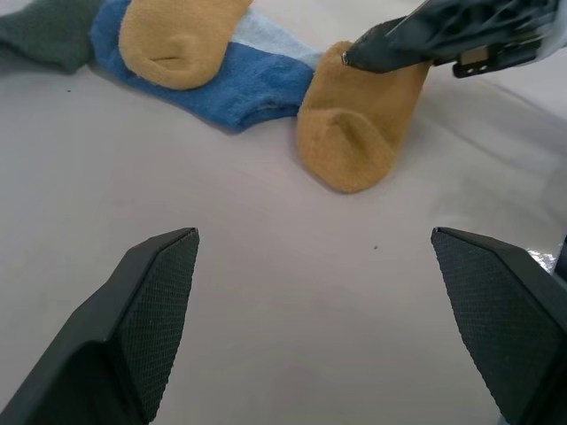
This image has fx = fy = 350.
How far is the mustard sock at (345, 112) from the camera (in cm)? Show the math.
Physical size ≈ 7.1 cm
Opposite edges: (303, 97), (405, 134)
Size in pixels = √((405 − 303)² + (134 − 97)²) = 109 px
Distance = focal length × physical size / size in pixels = 350 × 7.1 / 109 = 22.8 cm
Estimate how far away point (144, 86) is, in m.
0.239
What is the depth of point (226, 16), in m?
0.274
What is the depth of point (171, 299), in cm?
8.0
